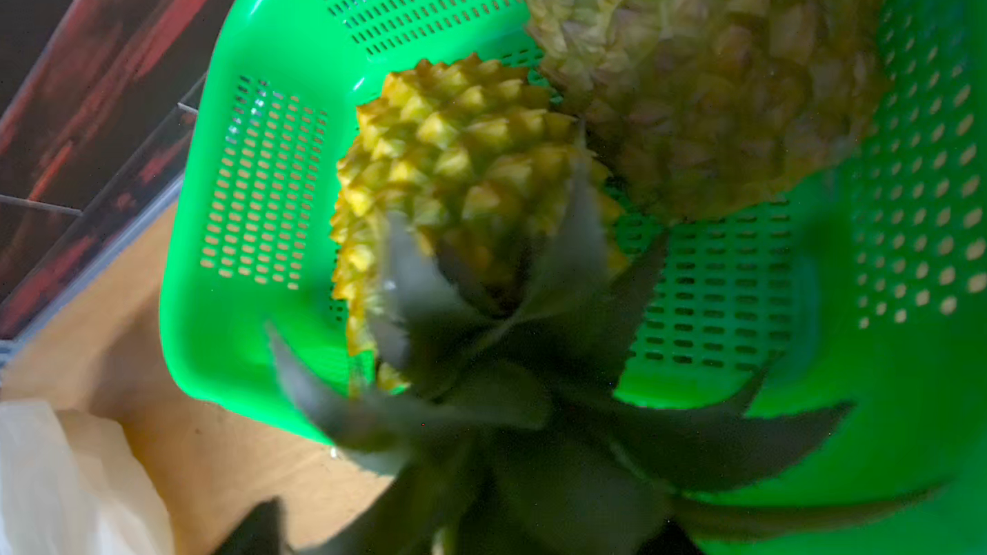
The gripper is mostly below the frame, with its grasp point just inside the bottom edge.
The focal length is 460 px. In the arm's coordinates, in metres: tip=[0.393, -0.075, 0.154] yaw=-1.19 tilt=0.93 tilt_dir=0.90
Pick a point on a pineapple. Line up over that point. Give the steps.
Pineapple: pixel (705, 11)
Where the gripper would land: (465, 526)
Gap right in the image ≈ 0.058 m
Gap up in the image ≈ 0.122 m
Image right, in the arm's axes = (cos(yaw), sin(yaw)) = (cos(-1.19), sin(-1.19)) = (0.372, -0.928)
Image up, in the arm's axes = (-sin(yaw), cos(yaw)) = (0.928, 0.372)
Move = gap right × image right + gap up × image up = 0.058 × (0.372, -0.928) + 0.122 × (0.928, 0.372) = (0.135, -0.008) m
Target = tip + move = (0.393, -0.075) + (0.135, -0.008) = (0.528, -0.083) m
Distance to move = √(0.135² + (-0.008)²) = 0.135 m
Lined up to begin with (within 0.02 m)? 0.135 ≥ 0.02, so no
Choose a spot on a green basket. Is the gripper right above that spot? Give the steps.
Green basket: pixel (912, 281)
Where the gripper would land: (465, 526)
Gap right in the image ≈ 0.095 m
Gap up in the image ≈ 0.055 m
Image right, in the arm's axes = (cos(yaw), sin(yaw)) = (cos(-1.19), sin(-1.19)) = (0.372, -0.928)
Image up, in the arm's axes = (-sin(yaw), cos(yaw)) = (0.928, 0.372)
Move = gap right × image right + gap up × image up = 0.095 × (0.372, -0.928) + 0.055 × (0.928, 0.372) = (0.086, -0.068) m
Target = tip + move = (0.393, -0.075) + (0.086, -0.068) = (0.479, -0.143) m
Distance to move = √(0.086² + (-0.068)²) = 0.110 m
Lined up (within 0.02 m)? 0.110 ≥ 0.02, so no
